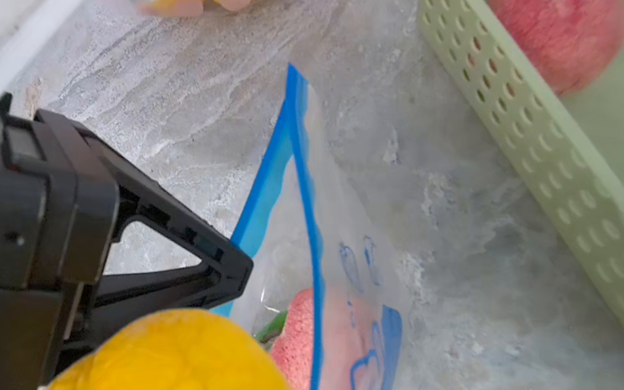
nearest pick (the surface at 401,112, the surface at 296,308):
the surface at 296,308
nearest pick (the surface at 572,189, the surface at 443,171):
the surface at 572,189
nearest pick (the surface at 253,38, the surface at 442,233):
the surface at 442,233
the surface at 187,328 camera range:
0.077m
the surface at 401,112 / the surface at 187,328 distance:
0.281m
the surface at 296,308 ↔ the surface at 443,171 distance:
0.131m
